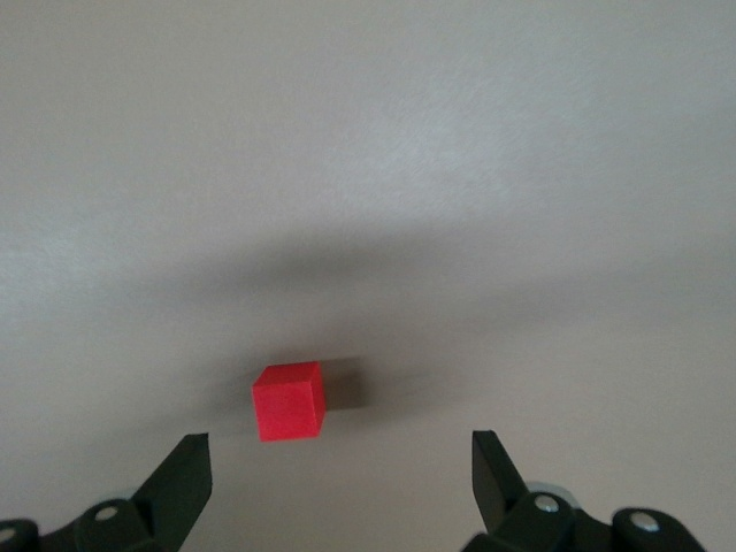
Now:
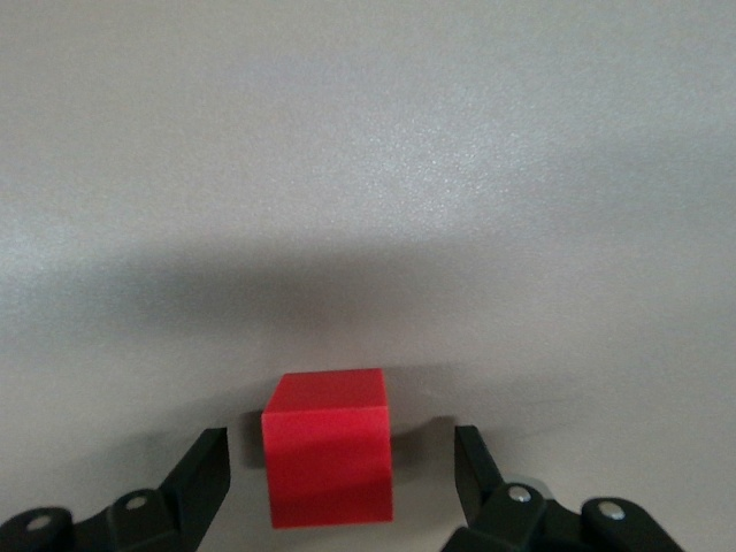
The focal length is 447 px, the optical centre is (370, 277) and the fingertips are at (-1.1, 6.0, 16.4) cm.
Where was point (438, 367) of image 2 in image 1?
[352, 358]
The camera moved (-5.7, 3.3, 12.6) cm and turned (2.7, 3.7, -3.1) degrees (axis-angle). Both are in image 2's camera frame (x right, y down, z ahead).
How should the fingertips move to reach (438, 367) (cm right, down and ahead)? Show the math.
Same point in image 1: (352, 358)
Lens distortion: small
Corrected for the turn = (352, 358) rotated by (-2.7, -3.7, 3.1) degrees = (318, 379)
Disparity in x = 318 - 438 = -120 px
Pixels from centre = 318 - 370 = -52 px
Depth = (focal length × move right - pixels from centre × move ahead) / disparity = (447 × (-5.7) - (-52) × 12.6) / (-120) = (-2547.9 - (-655.2)) / (-120) = -1892.7 / (-120) = 15.8 cm
Right of the camera = (x - centre x) × depth / focal length = (438 - 370) × 15.8 / 447 = 2.4 cm
Down from the camera = (y - centre y) × depth / focal length = (367 - 277) × 15.8 / 447 = 3.2 cm
Offset = (right, down, depth) - fingertips = (2.4, 3.2, 15.8) - (-1.1, 6.0, 16.4) = (3.5, -2.8, -0.6) cm
Would the fingertips close on that exact spot? no
